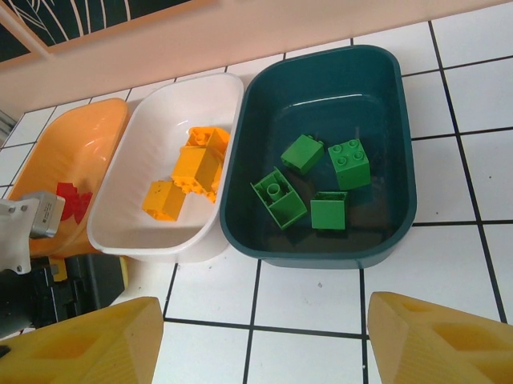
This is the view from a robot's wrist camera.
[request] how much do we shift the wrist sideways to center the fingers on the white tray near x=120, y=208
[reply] The lateral shift required before the jaws line up with the white tray near x=120, y=208 is 0.168m to the left.
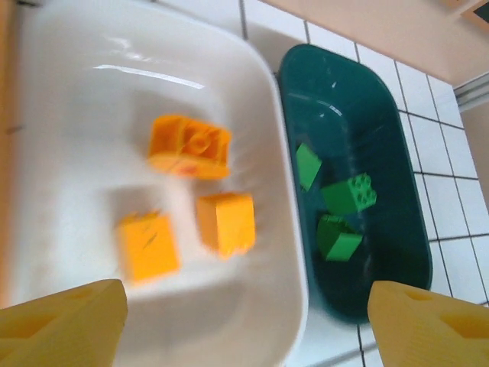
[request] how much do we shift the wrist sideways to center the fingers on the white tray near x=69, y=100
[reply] The lateral shift required before the jaws line up with the white tray near x=69, y=100 is 0.124m to the left.
